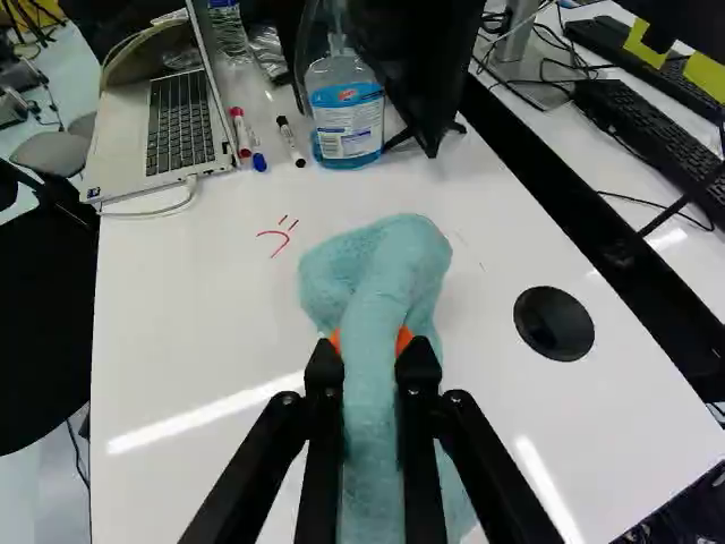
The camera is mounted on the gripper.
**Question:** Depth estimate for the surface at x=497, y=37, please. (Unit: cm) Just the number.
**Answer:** 50.5

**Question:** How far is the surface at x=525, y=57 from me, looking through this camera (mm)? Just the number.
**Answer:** 548

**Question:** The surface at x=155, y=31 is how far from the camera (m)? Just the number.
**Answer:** 0.468

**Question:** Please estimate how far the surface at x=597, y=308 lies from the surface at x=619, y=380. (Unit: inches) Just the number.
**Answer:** 3.2

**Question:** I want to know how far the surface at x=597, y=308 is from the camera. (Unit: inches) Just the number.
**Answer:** 12.7

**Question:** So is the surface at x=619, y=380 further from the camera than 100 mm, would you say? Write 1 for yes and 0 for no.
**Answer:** 1

